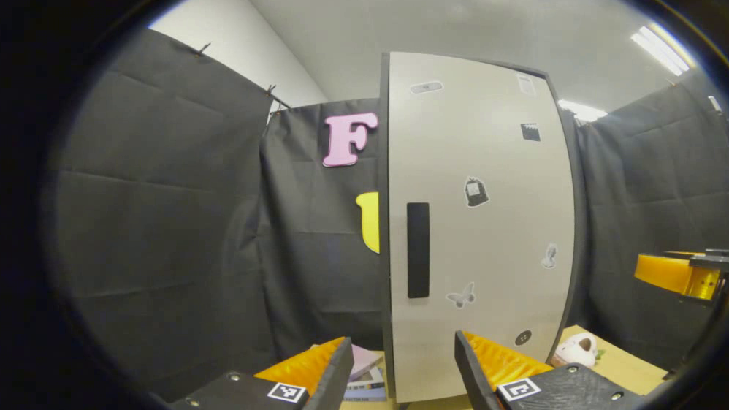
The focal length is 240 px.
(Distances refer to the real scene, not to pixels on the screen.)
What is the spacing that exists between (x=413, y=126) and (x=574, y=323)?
137.1cm

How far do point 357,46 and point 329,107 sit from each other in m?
1.462

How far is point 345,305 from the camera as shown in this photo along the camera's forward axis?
963 millimetres

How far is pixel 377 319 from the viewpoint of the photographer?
93.3 cm

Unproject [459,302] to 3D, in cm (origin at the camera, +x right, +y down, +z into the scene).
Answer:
(17.1, 20.4, 36.9)

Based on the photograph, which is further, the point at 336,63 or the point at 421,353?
the point at 336,63

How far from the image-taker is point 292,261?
40.30 inches

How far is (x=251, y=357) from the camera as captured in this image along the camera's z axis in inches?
30.34

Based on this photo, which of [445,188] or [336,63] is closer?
[445,188]

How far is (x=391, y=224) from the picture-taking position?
39.3 centimetres

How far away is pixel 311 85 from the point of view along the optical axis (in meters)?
2.469

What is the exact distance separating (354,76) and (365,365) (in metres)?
3.034

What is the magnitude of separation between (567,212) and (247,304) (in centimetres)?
120.1

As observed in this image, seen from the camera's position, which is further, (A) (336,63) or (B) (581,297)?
(A) (336,63)

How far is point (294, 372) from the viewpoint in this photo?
8.9cm

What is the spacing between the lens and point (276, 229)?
1062 millimetres

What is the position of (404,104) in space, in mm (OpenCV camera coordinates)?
(71, -222, 409)

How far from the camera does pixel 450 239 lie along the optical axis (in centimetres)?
38.0

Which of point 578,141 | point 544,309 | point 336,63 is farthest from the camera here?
point 336,63

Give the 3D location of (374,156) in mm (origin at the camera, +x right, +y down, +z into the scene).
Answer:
(44, -269, 1124)

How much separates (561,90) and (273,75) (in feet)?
10.488

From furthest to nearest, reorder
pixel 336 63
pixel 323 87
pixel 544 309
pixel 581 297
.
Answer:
pixel 323 87
pixel 336 63
pixel 581 297
pixel 544 309

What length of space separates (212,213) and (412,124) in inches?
34.34
